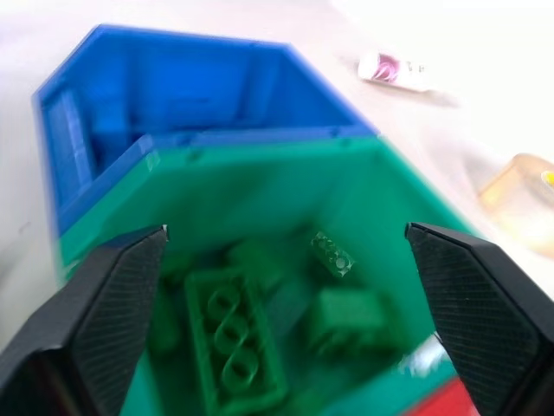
the small green brick at pixel x=332, y=251 longest visible dimension - 0.032 metres
camera range to the small green brick at pixel x=332, y=251 - 0.225 metres
